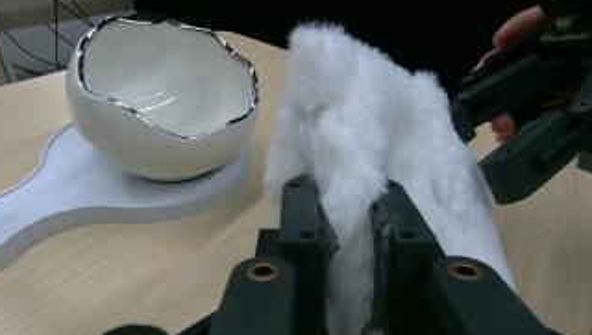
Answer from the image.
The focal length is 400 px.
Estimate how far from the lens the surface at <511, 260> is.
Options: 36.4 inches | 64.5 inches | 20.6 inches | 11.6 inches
11.6 inches
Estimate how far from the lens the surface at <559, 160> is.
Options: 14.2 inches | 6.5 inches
6.5 inches
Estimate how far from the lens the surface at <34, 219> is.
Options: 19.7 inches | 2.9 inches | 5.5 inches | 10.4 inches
10.4 inches
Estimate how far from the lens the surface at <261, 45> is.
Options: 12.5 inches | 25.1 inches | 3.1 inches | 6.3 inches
25.1 inches
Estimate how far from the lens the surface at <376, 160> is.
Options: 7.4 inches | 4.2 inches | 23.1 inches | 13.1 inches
4.2 inches
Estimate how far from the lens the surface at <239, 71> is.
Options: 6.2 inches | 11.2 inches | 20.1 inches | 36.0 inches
11.2 inches
